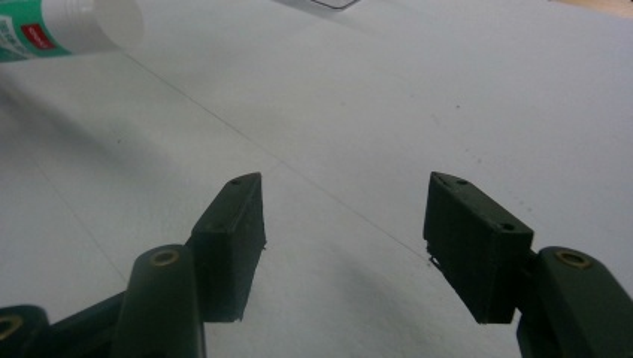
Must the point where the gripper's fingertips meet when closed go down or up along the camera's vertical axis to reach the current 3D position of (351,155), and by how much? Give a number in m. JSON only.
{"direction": "up", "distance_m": 0.019}

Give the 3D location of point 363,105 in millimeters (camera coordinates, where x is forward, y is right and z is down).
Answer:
(210, 31, -48)

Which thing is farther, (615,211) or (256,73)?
(256,73)

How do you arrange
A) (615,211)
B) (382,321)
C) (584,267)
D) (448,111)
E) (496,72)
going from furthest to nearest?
(496,72) > (448,111) > (615,211) > (382,321) > (584,267)

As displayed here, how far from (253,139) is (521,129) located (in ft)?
0.532

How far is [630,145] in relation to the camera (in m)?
0.187

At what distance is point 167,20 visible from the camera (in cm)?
29.0

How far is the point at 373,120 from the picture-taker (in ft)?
0.660

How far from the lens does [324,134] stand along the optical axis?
0.636 feet

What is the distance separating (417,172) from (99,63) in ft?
0.818

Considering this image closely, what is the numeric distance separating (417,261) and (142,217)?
13.4 cm

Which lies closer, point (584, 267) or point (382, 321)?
point (584, 267)

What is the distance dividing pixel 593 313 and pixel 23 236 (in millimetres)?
214

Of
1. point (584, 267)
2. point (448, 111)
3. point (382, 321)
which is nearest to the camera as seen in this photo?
point (584, 267)

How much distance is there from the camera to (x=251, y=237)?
86mm

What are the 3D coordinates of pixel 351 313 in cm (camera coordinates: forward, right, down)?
(13.1, 1.4, 5.5)

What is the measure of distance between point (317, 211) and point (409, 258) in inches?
1.91

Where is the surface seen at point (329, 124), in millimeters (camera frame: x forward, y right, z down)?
(199, 8, -33)

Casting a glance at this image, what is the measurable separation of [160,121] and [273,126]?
0.239ft

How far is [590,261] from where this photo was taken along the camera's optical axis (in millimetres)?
64

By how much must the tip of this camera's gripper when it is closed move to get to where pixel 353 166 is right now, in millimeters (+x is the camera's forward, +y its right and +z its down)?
(66, 12, -13)

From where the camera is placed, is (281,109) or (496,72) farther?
(496,72)

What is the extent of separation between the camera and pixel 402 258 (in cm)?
14.5

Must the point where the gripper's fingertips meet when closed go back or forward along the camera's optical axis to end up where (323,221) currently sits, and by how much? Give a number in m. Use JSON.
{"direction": "forward", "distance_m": 0.045}

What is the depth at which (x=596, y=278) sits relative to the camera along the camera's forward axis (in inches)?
2.36

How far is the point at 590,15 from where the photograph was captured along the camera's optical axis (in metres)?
0.280

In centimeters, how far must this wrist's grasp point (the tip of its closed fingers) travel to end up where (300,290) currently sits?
5.0
